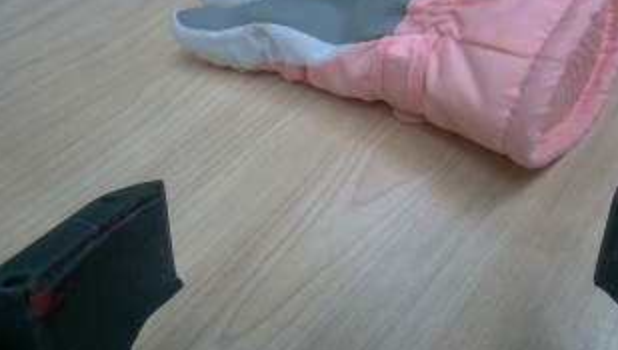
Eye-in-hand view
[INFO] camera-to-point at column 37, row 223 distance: 0.17m
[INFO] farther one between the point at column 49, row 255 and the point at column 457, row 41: The point at column 457, row 41
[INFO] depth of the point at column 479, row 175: 0.14m
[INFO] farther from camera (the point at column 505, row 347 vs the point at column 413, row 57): The point at column 413, row 57
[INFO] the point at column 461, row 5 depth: 0.14m
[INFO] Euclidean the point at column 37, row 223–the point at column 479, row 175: 0.17m
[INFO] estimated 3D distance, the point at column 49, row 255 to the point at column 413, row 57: 0.12m
